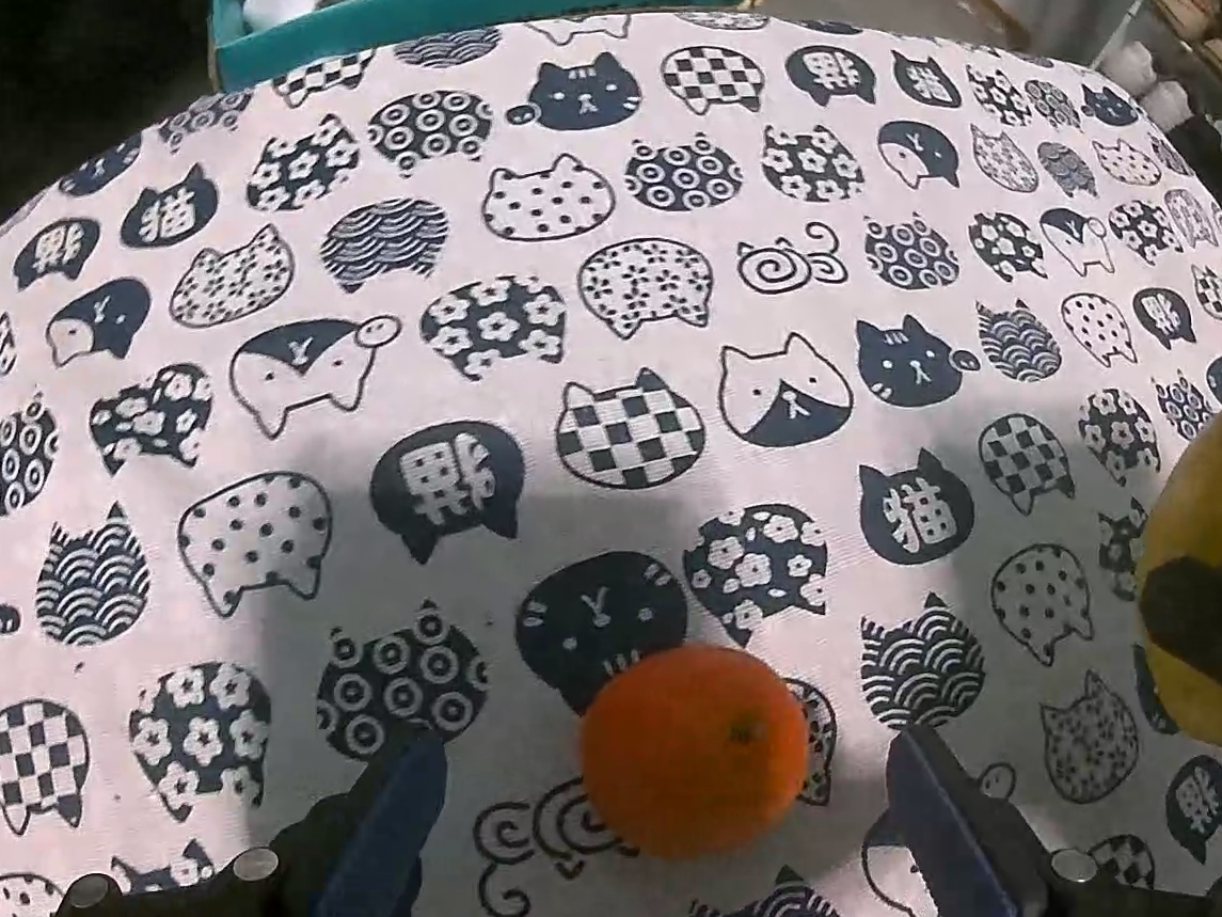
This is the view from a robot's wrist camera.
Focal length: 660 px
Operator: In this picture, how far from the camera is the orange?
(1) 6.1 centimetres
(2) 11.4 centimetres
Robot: (2)
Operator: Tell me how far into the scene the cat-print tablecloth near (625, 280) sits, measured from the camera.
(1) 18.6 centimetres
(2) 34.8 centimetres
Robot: (1)
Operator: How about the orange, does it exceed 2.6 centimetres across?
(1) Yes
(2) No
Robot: (1)
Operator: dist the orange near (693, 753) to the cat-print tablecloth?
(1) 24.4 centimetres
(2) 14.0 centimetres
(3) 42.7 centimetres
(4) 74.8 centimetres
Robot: (2)
